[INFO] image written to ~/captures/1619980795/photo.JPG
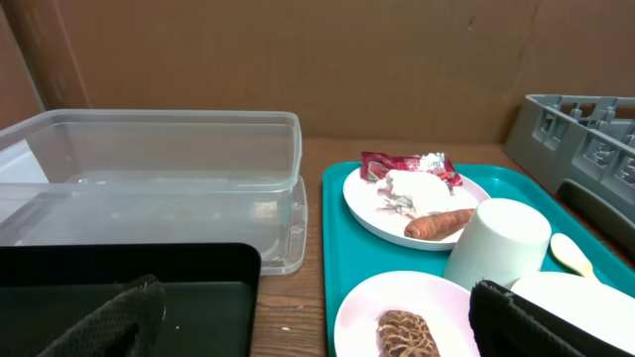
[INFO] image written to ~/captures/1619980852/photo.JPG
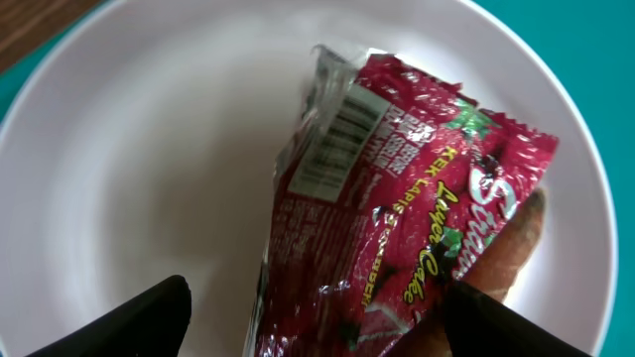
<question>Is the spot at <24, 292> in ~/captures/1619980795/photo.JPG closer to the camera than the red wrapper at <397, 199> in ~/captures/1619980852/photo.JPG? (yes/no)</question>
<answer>no</answer>
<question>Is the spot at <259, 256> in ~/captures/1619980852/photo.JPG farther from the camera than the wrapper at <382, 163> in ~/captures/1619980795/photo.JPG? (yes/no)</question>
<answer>no</answer>
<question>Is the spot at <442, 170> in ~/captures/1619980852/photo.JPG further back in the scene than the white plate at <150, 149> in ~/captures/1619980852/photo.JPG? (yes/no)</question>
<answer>no</answer>
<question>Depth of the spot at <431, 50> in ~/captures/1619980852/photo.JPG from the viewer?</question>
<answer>10.1 centimetres</answer>
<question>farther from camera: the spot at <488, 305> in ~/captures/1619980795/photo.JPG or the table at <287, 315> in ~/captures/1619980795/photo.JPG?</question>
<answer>the table at <287, 315> in ~/captures/1619980795/photo.JPG</answer>
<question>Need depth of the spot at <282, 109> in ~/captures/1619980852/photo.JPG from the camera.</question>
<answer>10.6 centimetres</answer>
